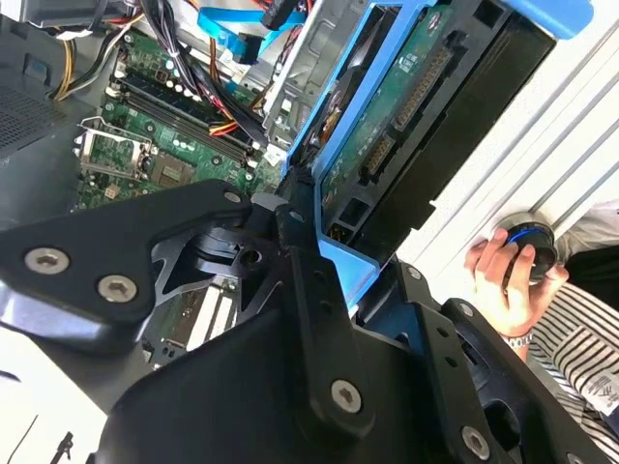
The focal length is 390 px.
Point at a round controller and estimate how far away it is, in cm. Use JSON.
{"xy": [525, 227], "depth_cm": 44.3}
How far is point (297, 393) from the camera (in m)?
0.06
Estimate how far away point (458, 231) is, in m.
0.48
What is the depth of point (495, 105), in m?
0.10
